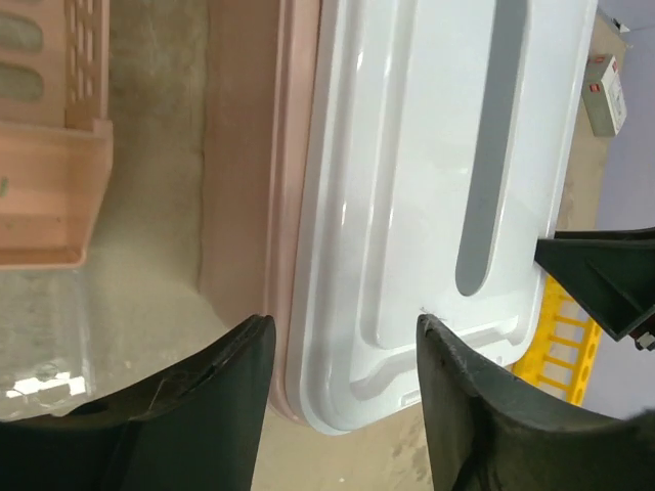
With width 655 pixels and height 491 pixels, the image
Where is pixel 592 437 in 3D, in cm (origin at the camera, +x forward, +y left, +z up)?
(3.9, -2.5, -1.8)

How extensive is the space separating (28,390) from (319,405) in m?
0.185

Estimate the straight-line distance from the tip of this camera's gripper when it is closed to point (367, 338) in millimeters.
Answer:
44

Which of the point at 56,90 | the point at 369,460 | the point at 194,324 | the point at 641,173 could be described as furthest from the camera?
the point at 641,173

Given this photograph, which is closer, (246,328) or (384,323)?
(246,328)

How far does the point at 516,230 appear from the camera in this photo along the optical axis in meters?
0.259

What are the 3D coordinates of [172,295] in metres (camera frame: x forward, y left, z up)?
(0.304, 0.103, -0.033)

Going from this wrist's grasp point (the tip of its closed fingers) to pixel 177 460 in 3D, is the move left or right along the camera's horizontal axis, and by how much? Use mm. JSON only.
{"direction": "left", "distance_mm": 31}

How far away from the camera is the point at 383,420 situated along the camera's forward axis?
457 mm

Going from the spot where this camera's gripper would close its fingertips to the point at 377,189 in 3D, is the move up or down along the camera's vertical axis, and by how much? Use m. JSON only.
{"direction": "up", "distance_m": 0.049}

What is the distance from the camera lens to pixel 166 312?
0.994 ft

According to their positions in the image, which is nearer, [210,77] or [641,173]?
[210,77]

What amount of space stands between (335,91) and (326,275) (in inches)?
2.73

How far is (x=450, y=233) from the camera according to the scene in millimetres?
216

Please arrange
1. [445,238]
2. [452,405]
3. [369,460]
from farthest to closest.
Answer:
[369,460] > [445,238] > [452,405]

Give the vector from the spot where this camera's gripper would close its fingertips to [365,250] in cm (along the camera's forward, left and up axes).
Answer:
(3.0, -1.0, 2.4)

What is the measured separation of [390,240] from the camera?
188 millimetres

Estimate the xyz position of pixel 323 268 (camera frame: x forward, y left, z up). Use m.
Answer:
(0.173, 0.001, -0.009)

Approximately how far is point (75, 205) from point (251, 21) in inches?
5.21

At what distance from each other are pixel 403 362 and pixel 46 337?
0.669 feet

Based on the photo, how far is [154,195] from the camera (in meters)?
0.287

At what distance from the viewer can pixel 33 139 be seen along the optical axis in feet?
0.796

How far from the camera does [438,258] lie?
21.3 cm

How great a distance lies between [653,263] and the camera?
238 mm

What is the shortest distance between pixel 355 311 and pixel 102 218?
0.176 meters

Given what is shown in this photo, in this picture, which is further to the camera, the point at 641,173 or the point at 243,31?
the point at 641,173

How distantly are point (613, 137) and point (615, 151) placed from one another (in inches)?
1.01
